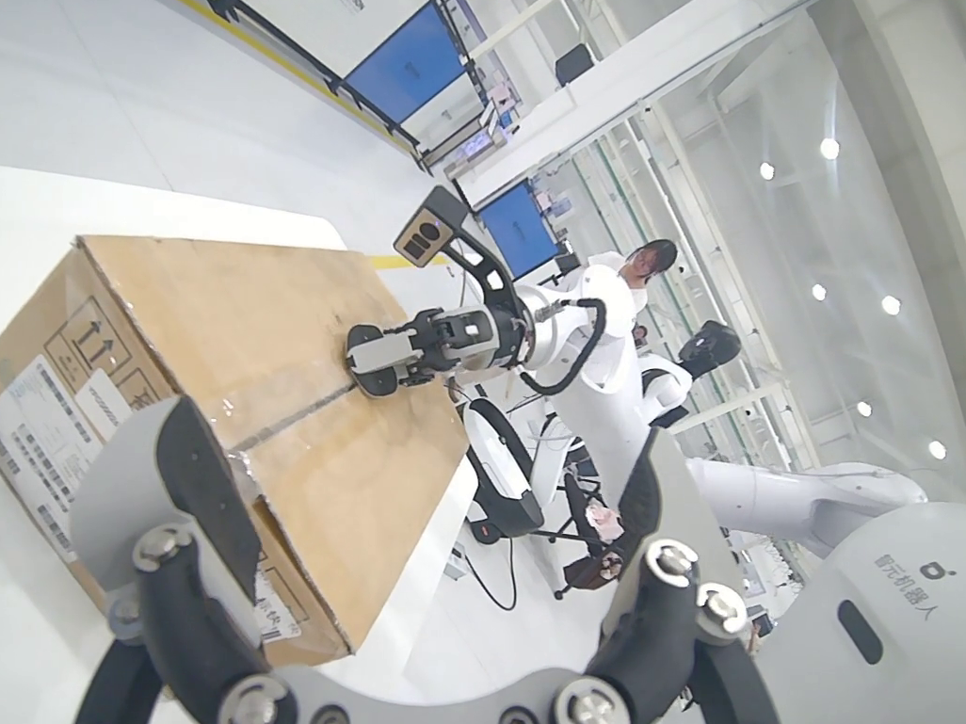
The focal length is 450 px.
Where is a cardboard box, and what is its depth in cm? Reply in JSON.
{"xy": [131, 323], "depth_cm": 19.8}
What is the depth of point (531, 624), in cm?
244.3
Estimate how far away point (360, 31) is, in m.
3.313
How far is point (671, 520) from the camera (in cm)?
9.4
